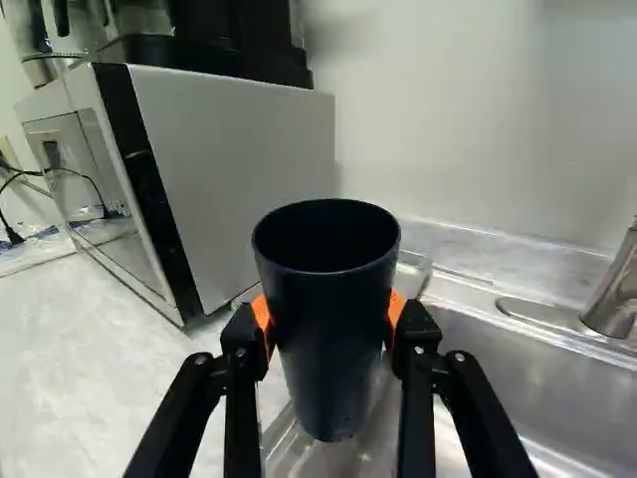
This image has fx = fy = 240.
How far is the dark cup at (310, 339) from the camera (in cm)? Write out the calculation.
Physical span ≈ 15.7 cm
Opposite edges: (298, 418), (332, 199)
Apparent span = √((332 - 298)² + (418 - 199)²) = 222 px
Depth = focal length × physical span / apparent span = 240 × 15.7 / 222 = 17.0 cm
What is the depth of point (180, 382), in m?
0.109
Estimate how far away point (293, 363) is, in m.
0.135
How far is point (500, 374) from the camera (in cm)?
37.4
